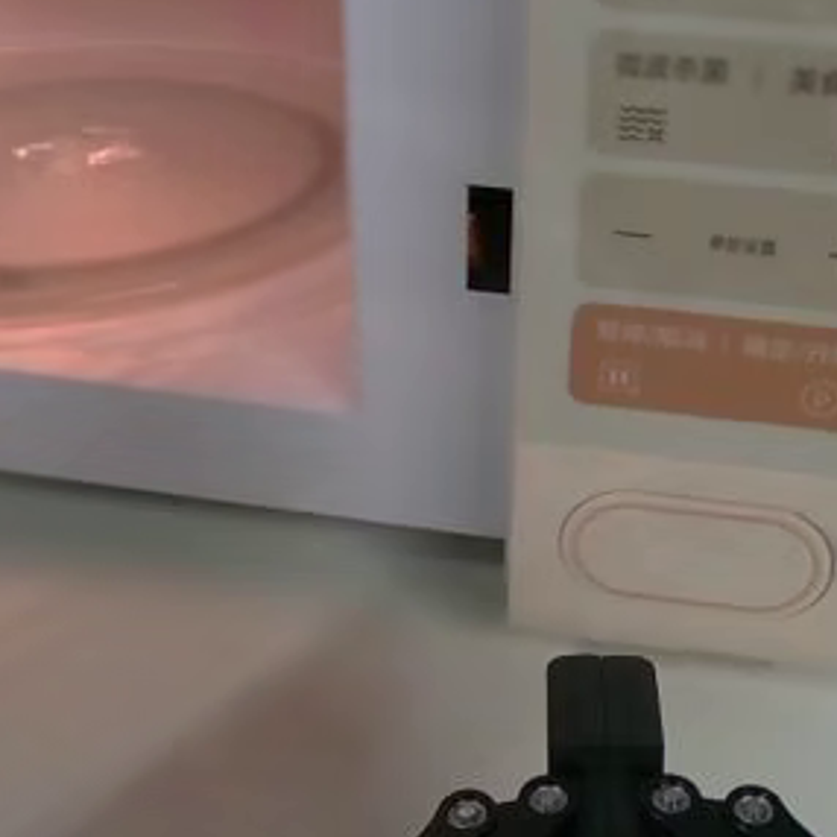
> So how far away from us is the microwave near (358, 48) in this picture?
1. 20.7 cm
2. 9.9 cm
1
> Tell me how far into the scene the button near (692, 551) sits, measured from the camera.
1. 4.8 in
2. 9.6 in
2
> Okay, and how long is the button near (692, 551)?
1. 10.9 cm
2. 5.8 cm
2
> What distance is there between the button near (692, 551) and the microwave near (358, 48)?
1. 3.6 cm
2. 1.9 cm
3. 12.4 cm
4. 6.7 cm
3
